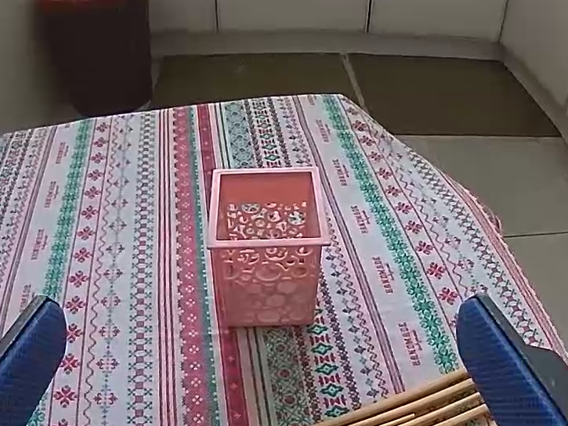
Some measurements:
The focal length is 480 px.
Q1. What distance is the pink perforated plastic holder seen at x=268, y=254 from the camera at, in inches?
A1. 12.4

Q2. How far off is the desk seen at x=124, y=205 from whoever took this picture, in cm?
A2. 48.1

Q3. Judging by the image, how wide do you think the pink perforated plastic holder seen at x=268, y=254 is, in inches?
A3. 2.9

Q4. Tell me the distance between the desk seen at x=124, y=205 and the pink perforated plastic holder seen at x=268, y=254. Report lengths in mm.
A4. 222

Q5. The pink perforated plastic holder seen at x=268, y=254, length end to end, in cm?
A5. 12.3

